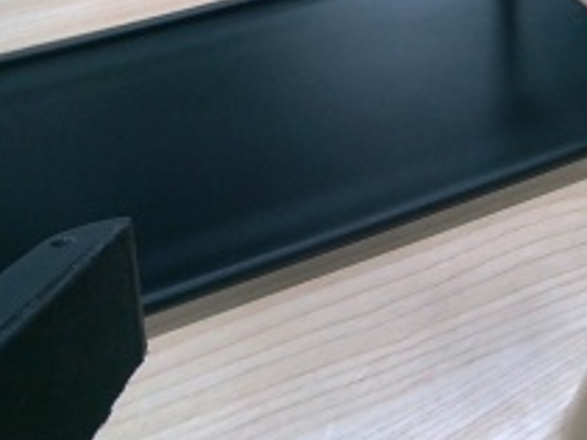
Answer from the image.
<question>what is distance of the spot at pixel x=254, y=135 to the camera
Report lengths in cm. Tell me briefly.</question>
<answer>Approximately 31.0 cm.</answer>
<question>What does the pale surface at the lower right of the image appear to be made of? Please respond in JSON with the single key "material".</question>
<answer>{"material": "wood"}</answer>
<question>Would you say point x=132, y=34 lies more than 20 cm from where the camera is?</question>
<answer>Yes</answer>
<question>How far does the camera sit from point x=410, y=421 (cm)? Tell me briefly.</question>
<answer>Approximately 21.5 cm.</answer>
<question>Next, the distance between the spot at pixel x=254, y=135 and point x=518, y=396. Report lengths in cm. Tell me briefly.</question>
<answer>approx 17.6 cm</answer>
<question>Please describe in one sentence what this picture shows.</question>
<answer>The picture shows a dark, shallow, tray-like object with a raised rim resting on a light surface with visible wood grain, with part of a black gripper at the lower left.</answer>
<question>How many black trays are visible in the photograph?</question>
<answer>One tray</answer>
